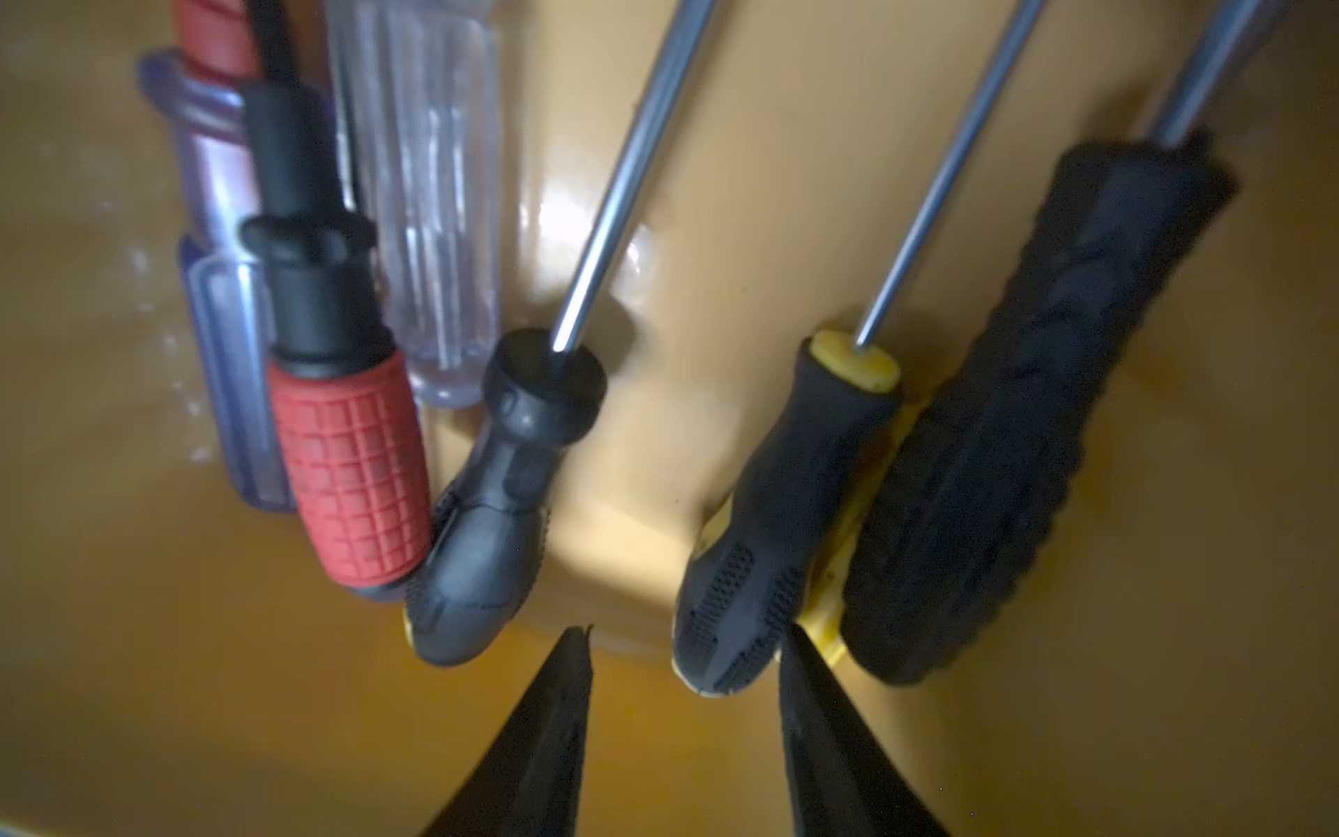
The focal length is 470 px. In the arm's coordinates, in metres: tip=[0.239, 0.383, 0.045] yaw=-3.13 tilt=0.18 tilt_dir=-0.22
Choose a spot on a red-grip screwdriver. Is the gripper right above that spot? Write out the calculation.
Red-grip screwdriver: pixel (346, 416)
Going straight down, the gripper lands at: (679, 625)
Error right in the image ≈ -0.053 m
Error up in the image ≈ 0.052 m
Image right, in the arm's axes = (cos(yaw), sin(yaw)) = (cos(-3.13), sin(-3.13)) = (-1.000, -0.012)
Image up, in the arm's axes = (-sin(yaw), cos(yaw)) = (0.012, -1.000)
Move = error right * image right + error up * image up = -0.053 * (-1.000, -0.012) + 0.052 * (0.012, -1.000) = (0.054, -0.051) m
Target = tip + move = (0.239, 0.383) + (0.054, -0.051) = (0.293, 0.332) m
Distance to move = sqrt(0.054^2 + (-0.051)^2) = 0.074 m
Lined up (within 0.02 m)? 0.074 >= 0.02, so no
